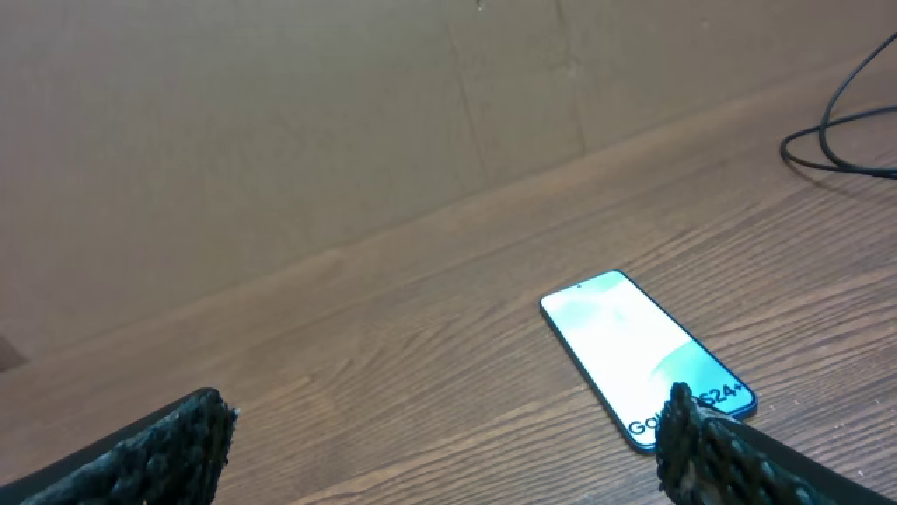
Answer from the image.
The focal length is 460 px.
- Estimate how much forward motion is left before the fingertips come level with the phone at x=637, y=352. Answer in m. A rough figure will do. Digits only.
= 0.18
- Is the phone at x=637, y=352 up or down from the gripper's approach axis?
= down
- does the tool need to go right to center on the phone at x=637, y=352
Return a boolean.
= true
